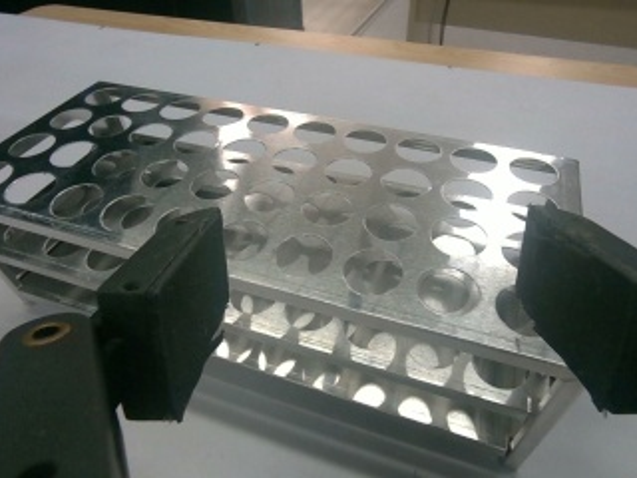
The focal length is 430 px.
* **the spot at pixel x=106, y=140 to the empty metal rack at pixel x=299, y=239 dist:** 4.3 in
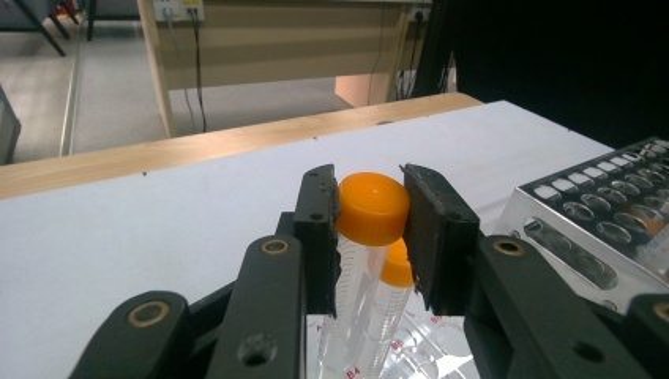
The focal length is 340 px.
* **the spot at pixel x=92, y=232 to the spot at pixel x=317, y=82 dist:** 95.8 in
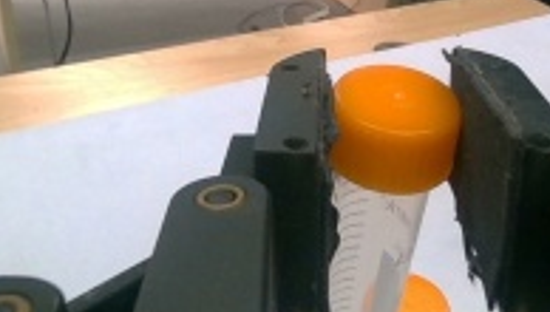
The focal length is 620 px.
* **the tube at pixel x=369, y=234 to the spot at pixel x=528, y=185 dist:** 1.3 in
